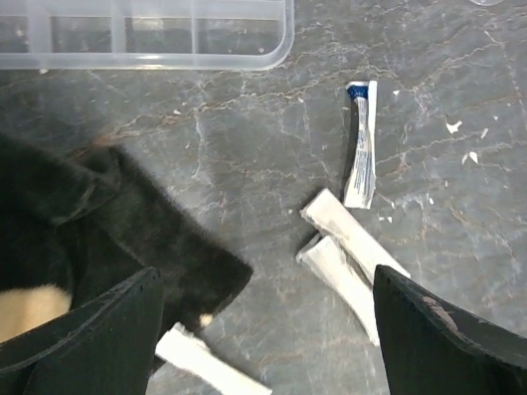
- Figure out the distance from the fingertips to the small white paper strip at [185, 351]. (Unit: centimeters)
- 15.1 cm
